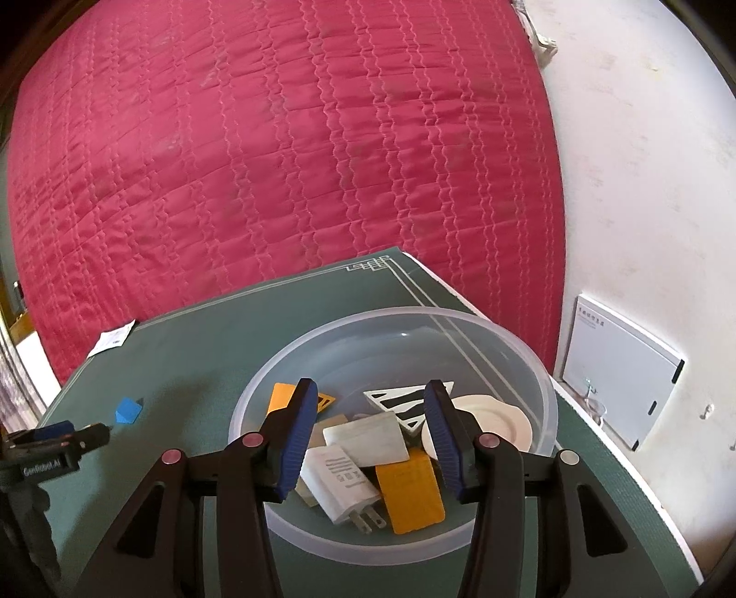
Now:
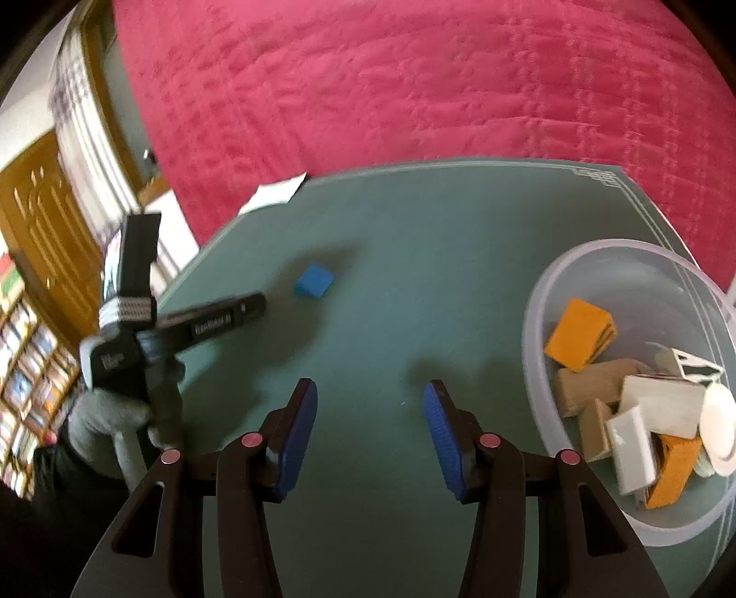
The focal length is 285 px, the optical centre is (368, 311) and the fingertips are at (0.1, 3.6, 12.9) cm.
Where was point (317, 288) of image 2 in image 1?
[129, 416]
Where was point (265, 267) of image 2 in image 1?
[104, 405]
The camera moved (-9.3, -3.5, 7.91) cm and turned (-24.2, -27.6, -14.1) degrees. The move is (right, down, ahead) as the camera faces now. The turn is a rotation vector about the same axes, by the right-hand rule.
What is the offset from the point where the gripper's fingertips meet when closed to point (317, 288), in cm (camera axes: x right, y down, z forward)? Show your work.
Same point in image 1: (129, 416)
Lens distortion: too large to triangulate
Depth by eye ≈ 26.8 cm
Right of the camera ≈ -4.9 cm
Down from the camera ≈ -2.3 cm
From the fingertips = (right, down, depth) - fingertips = (-4.9, -2.3, 26.8) - (0.1, 3.6, 12.9) = (-5.0, -5.9, 13.9) cm
If I closed now, would that point be between the fingertips? no
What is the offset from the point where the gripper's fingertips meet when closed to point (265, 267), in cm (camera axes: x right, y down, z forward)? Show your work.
Same point in image 1: (104, 405)
Lens distortion: too large to triangulate
Depth by eye ≈ 34.4 cm
Right of the camera ≈ -13.2 cm
Down from the camera ≈ -5.6 cm
From the fingertips = (right, down, depth) - fingertips = (-13.2, -5.6, 34.4) - (0.1, 3.6, 12.9) = (-13.3, -9.2, 21.5) cm
If I closed now, would that point be between the fingertips? no
